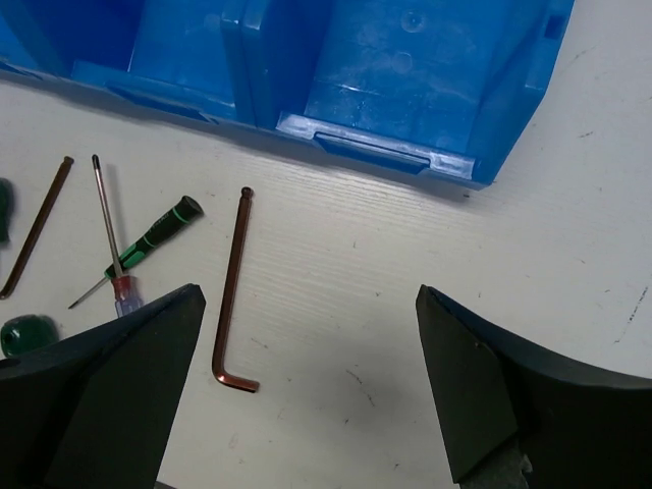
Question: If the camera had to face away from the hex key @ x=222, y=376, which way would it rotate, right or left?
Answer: Right

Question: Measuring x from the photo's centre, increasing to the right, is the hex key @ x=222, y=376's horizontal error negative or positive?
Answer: Negative

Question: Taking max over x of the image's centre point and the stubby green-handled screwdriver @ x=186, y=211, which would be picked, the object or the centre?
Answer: The centre

